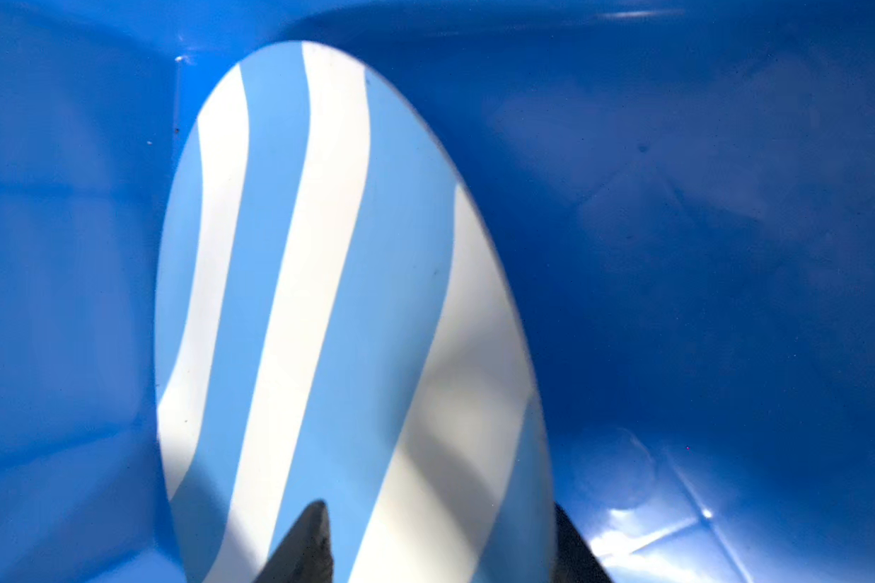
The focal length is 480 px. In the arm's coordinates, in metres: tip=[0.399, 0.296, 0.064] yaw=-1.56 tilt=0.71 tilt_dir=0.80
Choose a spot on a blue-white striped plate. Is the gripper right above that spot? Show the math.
Blue-white striped plate: at (339, 298)
Going straight down, the gripper lands at: (454, 506)
Error right in the picture ≈ -0.042 m
Error up in the picture ≈ 0.040 m
Picture right, in the arm's axes = (cos(yaw), sin(yaw)) = (cos(-1.56), sin(-1.56)) = (0.011, -1.000)
Picture up, in the arm's axes = (-sin(yaw), cos(yaw)) = (1.000, 0.011)
Move = error right · picture right + error up · picture up = -0.042 · (0.011, -1.000) + 0.040 · (1.000, 0.011) = (0.040, 0.042) m
Goal = tip + move = (0.399, 0.296) + (0.040, 0.042) = (0.439, 0.338) m
Length of the move = √(0.040² + 0.042²) = 0.058 m
Lined up (within 0.02 m)? 0.058 ≥ 0.02, so no
